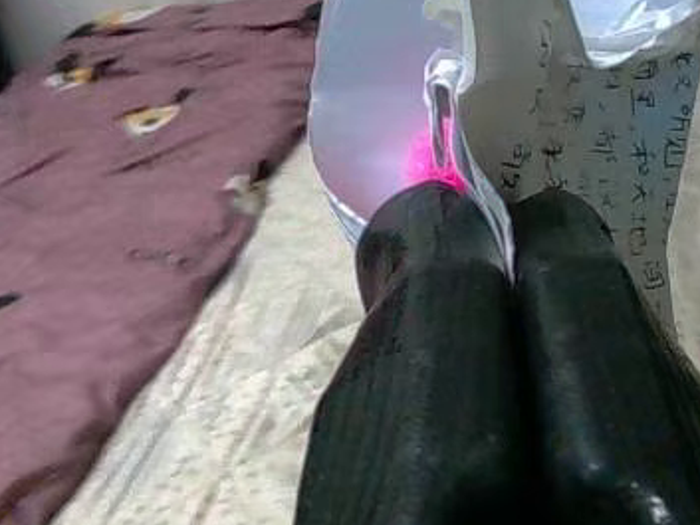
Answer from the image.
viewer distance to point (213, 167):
0.996 m
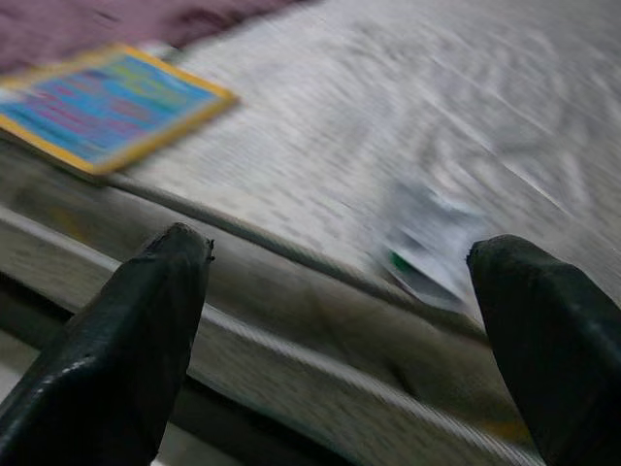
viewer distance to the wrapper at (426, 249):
0.231 m
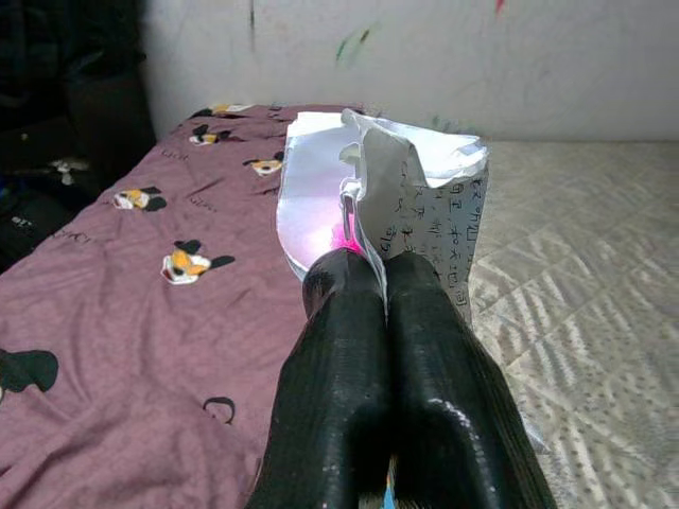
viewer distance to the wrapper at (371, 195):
0.103 m
